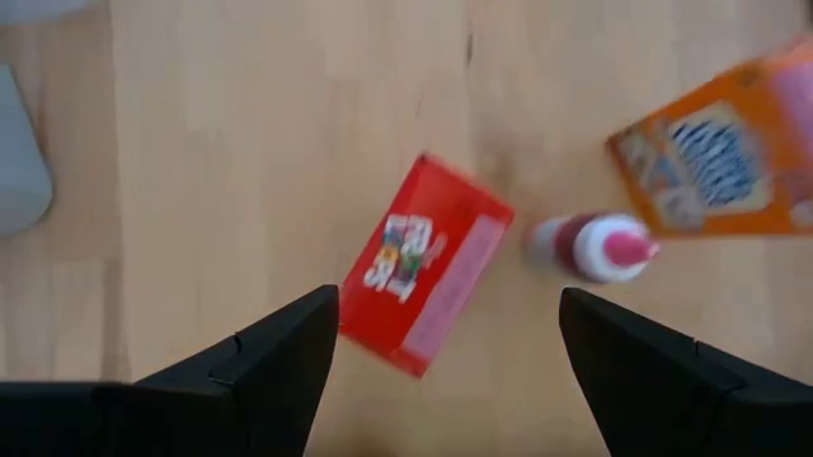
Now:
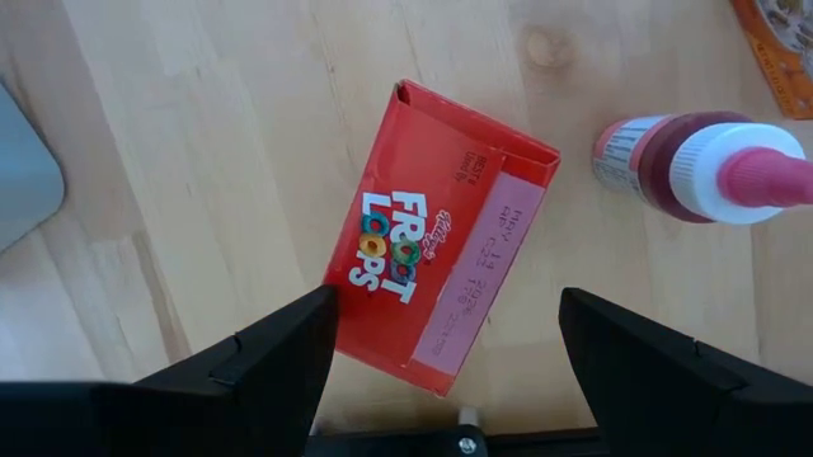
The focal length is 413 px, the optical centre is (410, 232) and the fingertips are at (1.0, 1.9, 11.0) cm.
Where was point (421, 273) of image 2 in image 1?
[418, 278]
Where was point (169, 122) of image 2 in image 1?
[178, 167]
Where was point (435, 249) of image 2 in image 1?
[431, 261]
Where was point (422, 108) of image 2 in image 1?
[438, 168]
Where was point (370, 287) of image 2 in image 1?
[377, 288]
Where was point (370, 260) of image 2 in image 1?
[383, 265]
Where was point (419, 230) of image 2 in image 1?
[423, 246]
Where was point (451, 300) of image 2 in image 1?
[433, 297]
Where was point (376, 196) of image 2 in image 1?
[397, 219]
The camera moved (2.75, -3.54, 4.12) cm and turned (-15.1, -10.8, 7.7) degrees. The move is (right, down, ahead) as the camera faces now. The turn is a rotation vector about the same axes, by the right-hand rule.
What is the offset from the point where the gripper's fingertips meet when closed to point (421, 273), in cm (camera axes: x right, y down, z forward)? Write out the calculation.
Match in image 1: (418, 278)
Lens distortion: small
Without the rotation = (418, 278) rotated by (15.1, 10.8, -7.7) degrees = (496, 161)
Shift in y = 161 − 273 = -112 px
Pixels from centre = 161 − 232 = -71 px
Depth = (focal length × move down − pixels from centre × move ahead) / shift = (413 × (-3.54) − (-71) × 4.12) / (-112) = (-1462.02 − (-292.52)) / (-112) = -1169.5 / (-112) = 10.4 cm
Right of the camera = (x − centre x) × depth / focal length = (421 − 410) × 10.4 / 413 = 0.3 cm
Down from the camera = (y − centre y) × depth / focal length = (273 − 232) × 10.4 / 413 = 1.0 cm
From the fingertips = (right, down, depth) − fingertips = (0.3, 1.0, 10.4) − (1.0, 1.9, 11.0) = (-0.7, -0.9, -0.6) cm
If I closed now, would that point be between the fingertips? maybe
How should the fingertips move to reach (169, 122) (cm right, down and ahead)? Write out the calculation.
Match in image 1: (178, 167)
Lens distortion: small
Without the rotation = (178, 167) rotated by (15.1, 10.8, -7.7) degrees = (247, 86)
Shift in x = 247 − 169 = 78 px
Pixels from centre = 247 − 410 = -163 px
Depth = (focal length × move right − pixels from centre × move ahead) / shift = (413 × 2.75 − (-163) × 4.12) / 78 = (1135.75 − (-671.56)) / 78 = 1807.31 / 78 = 23.2 cm
Right of the camera ≈ -13.7 cm
Down from the camera ≈ -6.3 cm
From the fingertips = (right, down, depth) − fingertips = (-13.7, -6.3, 23.2) − (1.0, 1.9, 11.0) = (-14.7, -8.2, 12.2) cm
If I closed now, would that point be between the fingertips? no
